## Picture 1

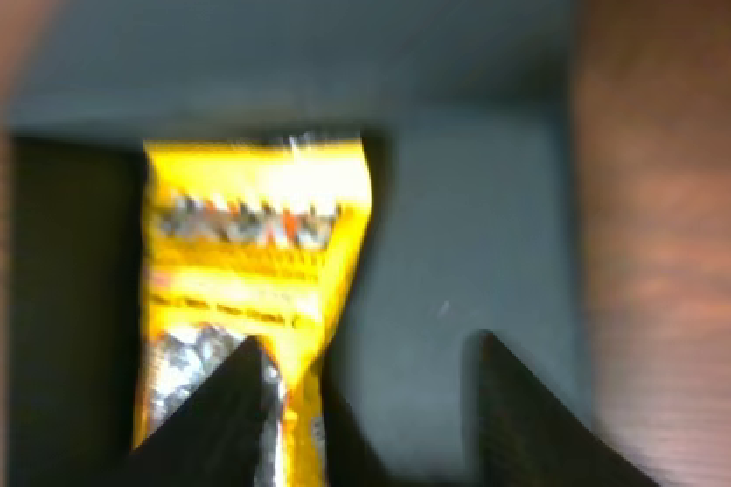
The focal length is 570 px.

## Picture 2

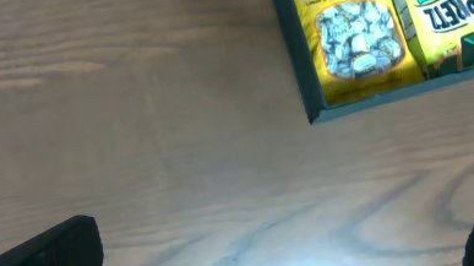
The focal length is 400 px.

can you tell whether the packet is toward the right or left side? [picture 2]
Right.

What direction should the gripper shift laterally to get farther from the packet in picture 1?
Right.

